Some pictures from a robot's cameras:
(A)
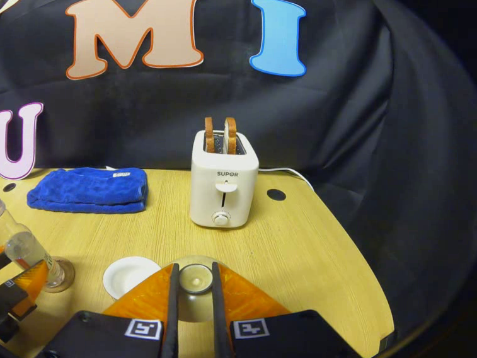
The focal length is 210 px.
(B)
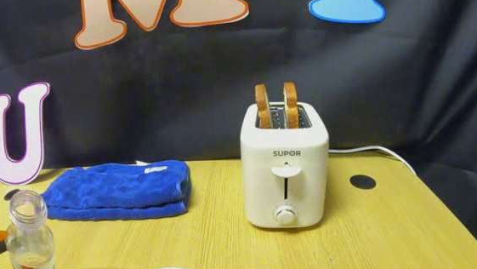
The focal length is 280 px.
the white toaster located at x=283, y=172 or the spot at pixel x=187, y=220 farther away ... The spot at pixel x=187, y=220
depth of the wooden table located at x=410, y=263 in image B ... 28.4 cm
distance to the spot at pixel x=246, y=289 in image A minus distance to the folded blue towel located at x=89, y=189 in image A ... -31.3 cm
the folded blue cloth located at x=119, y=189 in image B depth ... 51.9 cm
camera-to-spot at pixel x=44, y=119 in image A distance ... 40.3 cm
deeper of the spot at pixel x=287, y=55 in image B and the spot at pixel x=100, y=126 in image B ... The spot at pixel x=100, y=126 in image B
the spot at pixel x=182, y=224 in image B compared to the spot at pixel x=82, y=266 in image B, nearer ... The spot at pixel x=82, y=266 in image B
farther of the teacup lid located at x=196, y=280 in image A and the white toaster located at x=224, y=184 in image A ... The white toaster
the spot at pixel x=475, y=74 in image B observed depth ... 46.8 cm
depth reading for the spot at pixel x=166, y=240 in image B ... 39.8 cm
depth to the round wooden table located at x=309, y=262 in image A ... 35.6 cm
